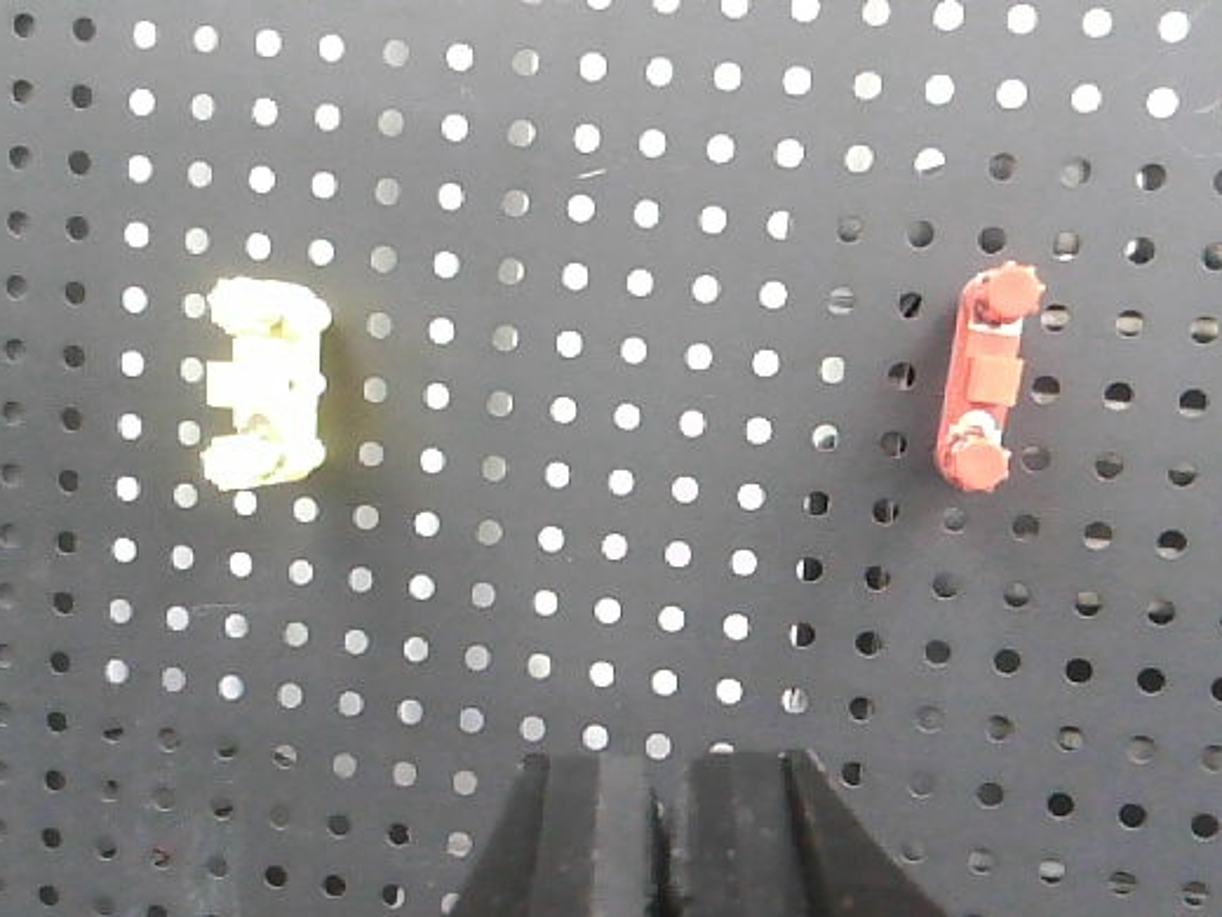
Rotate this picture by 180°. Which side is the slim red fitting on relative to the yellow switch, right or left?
left

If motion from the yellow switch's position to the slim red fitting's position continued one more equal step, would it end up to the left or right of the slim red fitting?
right

